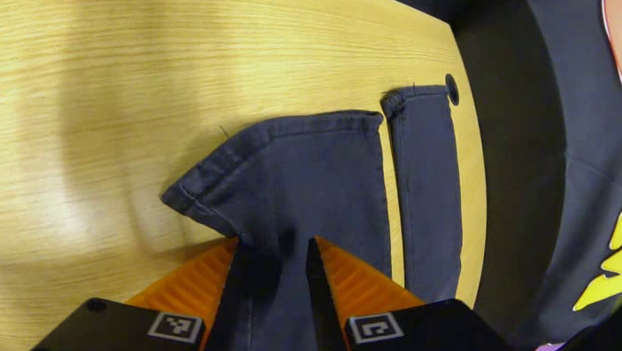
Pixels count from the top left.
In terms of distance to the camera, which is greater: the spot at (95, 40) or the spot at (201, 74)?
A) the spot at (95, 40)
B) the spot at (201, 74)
B

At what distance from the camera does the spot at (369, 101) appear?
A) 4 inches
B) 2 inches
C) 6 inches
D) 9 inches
D

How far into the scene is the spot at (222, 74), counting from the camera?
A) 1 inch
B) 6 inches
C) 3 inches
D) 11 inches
B

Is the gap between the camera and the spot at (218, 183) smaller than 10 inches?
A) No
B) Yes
B

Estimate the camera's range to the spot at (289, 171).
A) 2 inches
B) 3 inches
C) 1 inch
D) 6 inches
D

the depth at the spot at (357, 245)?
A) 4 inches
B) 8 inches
B

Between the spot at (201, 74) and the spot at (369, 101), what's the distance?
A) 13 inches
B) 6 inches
B

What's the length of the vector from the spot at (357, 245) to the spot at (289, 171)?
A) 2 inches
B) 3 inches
B

